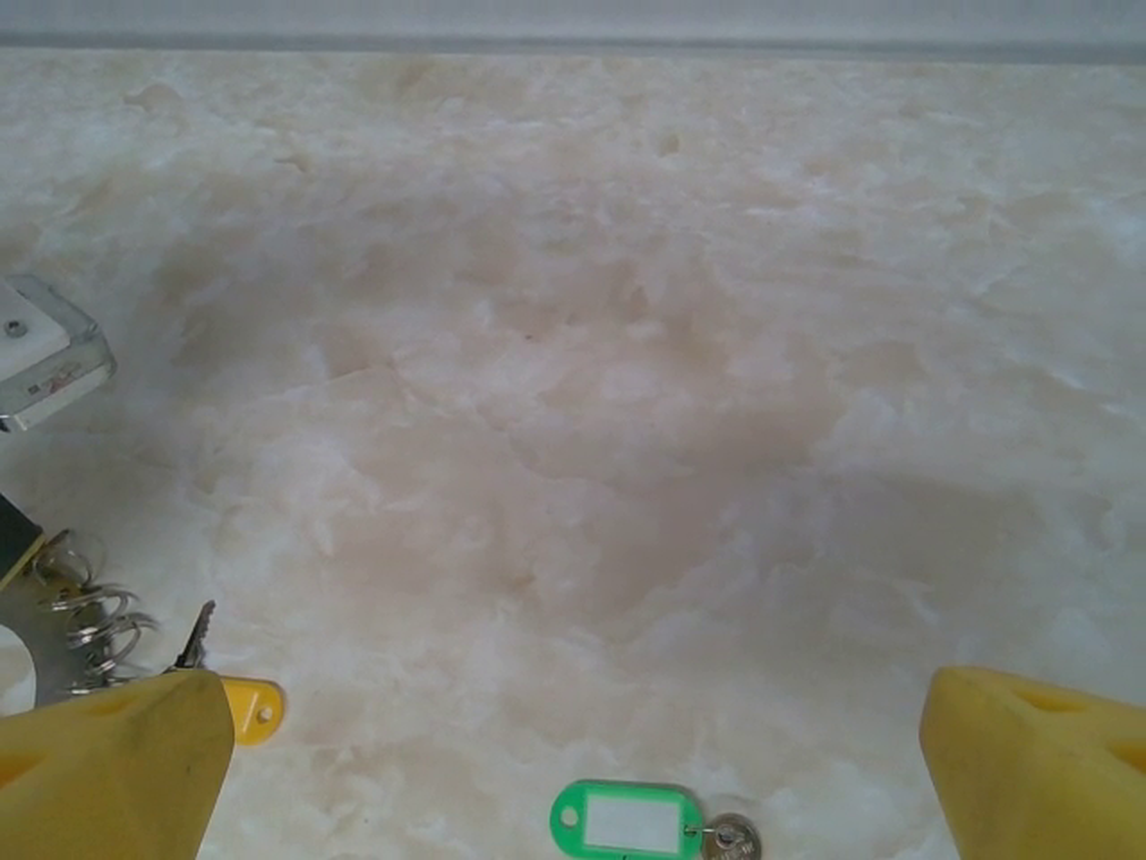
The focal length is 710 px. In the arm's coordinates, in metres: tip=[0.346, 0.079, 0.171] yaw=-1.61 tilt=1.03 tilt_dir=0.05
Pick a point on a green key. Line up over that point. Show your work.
Green key: pixel (624, 821)
Spot straight below the gripper: (645, 813)
Offset right in the image ≈ -0.007 m
Offset up in the image ≈ -0.002 m
Image right, in the arm's axes = (cos(yaw), sin(yaw)) = (cos(-1.61), sin(-1.61)) = (-0.039, -0.999)
Image up, in the arm's axes = (-sin(yaw), cos(yaw)) = (0.999, -0.039)
Move = offset right * image right + offset up * image up = -0.007 * (-0.039, -0.999) + (-0.002) * (0.999, -0.039) = (-0.002, 0.007) m
Goal = tip + move = (0.346, 0.079) + (-0.002, 0.007) = (0.344, 0.086) m
Length of the move = sqrt((-0.002)^2 + 0.007^2) = 0.007 m
Lined up to begin with (within 0.02 m)? 0.007 < 0.02, so yes
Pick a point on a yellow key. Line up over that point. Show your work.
Yellow key: pixel (251, 708)
Spot straight below the gripper: (645, 813)
Offset right in the image ≈ -0.143 m
Offset up in the image ≈ 0.035 m
Image right, in the arm's axes = (cos(yaw), sin(yaw)) = (cos(-1.61), sin(-1.61)) = (-0.039, -0.999)
Image up, in the arm's axes = (-sin(yaw), cos(yaw)) = (0.999, -0.039)
Move = offset right * image right + offset up * image up = -0.143 * (-0.039, -0.999) + 0.035 * (0.999, -0.039) = (0.041, 0.141) m
Goal = tip + move = (0.346, 0.079) + (0.041, 0.141) = (0.387, 0.220) m
Length of the move = sqrt(0.041^2 + 0.141^2) = 0.147 m
Lined up to begin with (within 0.02 m)? 0.147 >= 0.02, so no
